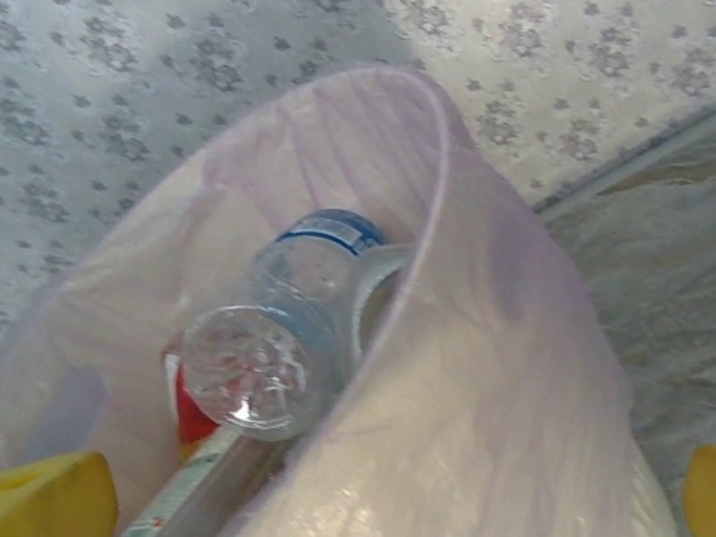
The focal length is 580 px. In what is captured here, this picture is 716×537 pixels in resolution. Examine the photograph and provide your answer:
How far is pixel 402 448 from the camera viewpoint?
0.133 m

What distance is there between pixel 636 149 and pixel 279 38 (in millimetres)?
359

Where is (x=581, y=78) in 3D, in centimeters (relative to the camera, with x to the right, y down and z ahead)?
(20.3, -17.4, 51.5)

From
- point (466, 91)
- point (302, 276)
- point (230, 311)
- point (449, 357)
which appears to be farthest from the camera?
point (466, 91)

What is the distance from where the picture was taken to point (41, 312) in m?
0.320

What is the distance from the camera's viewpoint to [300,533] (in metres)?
0.121

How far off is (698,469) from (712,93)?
558 mm

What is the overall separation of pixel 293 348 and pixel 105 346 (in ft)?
0.554

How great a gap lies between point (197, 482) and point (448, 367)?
129 millimetres

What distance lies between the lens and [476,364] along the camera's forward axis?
152 mm

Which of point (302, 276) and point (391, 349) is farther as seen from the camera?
point (302, 276)

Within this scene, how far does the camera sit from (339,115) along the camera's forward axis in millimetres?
285

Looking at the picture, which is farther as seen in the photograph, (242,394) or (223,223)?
(223,223)

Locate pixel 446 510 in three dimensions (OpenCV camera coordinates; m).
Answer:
(0.022, 0.059, 0.141)

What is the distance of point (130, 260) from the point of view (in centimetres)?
33.8

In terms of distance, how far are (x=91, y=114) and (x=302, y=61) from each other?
19.5cm

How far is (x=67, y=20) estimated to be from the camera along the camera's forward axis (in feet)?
1.568

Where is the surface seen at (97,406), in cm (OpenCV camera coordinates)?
(-13.9, 7.4, 32.0)

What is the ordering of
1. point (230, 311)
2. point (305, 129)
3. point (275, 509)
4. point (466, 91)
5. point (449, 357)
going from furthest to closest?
point (466, 91)
point (305, 129)
point (230, 311)
point (449, 357)
point (275, 509)

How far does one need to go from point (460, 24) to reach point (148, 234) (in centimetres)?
31.4

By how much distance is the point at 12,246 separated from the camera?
0.619 metres

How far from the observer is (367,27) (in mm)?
485
